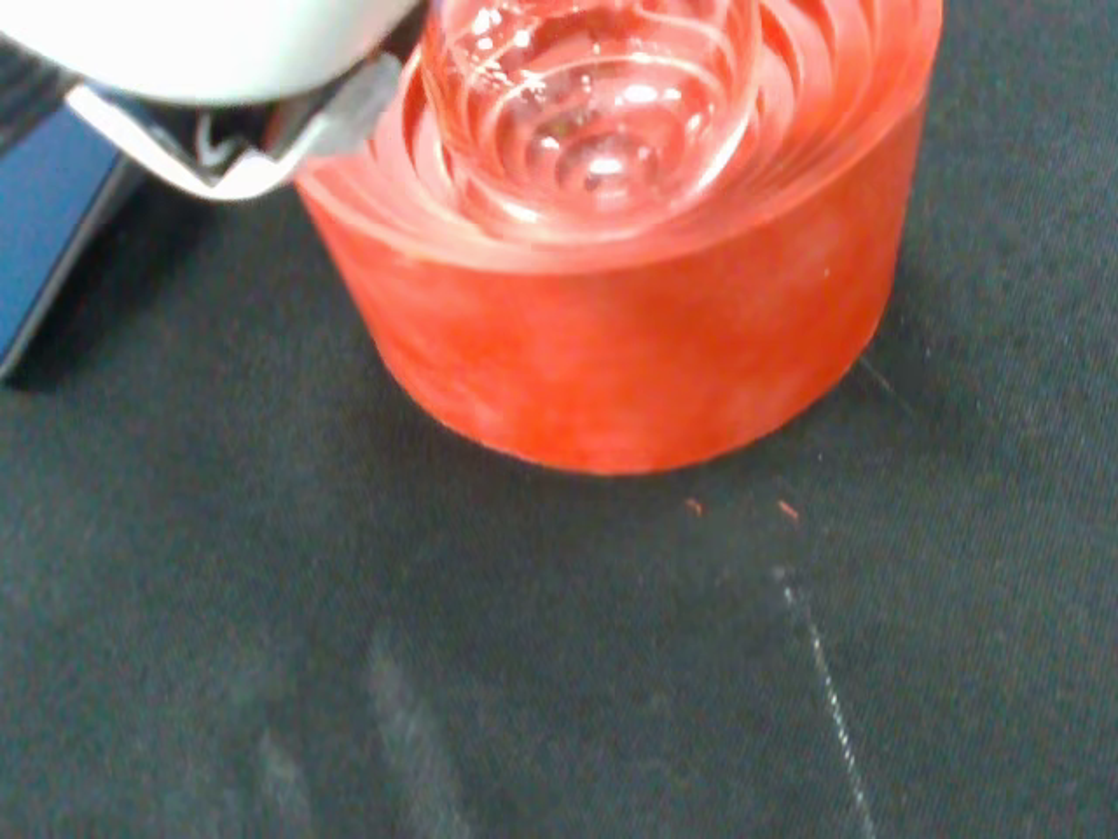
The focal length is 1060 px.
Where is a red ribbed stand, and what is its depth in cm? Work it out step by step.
Position in the image: (647, 353)
Edge pixels: (353, 297), (906, 201)
Size in pixels = sqrt((906 - 353)**2 + (297 - 201)**2) = 561 px
Physical size ~ 8.0 cm
Depth = focal length * physical size / size in pixels = 1060 * 8.0 / 561 = 15.1 cm
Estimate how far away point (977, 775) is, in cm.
13.4
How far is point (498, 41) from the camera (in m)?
0.151
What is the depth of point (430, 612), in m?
0.156
